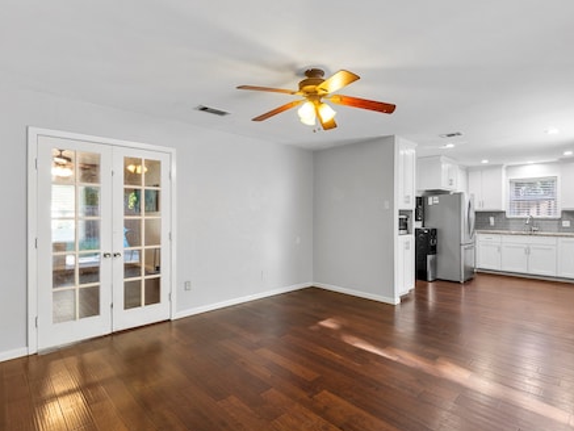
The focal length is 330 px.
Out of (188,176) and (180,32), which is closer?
(180,32)

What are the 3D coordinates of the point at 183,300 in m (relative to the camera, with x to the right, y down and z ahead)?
(-1.31, 1.08, 4.36)

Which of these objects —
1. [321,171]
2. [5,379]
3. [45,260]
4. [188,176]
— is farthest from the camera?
[321,171]

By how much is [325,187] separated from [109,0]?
4.33 metres

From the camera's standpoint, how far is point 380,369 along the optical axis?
2768mm

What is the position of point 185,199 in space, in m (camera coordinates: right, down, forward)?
(-1.29, -0.22, 4.37)

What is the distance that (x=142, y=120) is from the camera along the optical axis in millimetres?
3982

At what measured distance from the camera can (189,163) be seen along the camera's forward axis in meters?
4.39

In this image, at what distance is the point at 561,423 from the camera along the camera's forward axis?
1.98m

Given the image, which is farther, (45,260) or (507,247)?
(507,247)

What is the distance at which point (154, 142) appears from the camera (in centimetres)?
408

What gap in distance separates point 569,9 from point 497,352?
2.85 m

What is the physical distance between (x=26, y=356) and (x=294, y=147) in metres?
4.28

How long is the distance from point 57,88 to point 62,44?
3.50 ft

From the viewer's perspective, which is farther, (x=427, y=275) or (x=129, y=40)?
(x=427, y=275)

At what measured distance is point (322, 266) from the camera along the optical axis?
5.81m

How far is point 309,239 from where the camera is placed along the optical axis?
19.5ft

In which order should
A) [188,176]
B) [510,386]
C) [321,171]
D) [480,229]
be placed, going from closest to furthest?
[510,386]
[188,176]
[321,171]
[480,229]

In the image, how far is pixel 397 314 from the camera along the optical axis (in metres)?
4.24

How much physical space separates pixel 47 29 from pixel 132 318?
3.00m

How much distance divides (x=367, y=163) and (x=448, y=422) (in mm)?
3716

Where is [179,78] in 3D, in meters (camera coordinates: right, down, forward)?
(-0.91, -1.19, 2.86)

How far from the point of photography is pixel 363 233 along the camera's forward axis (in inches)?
202
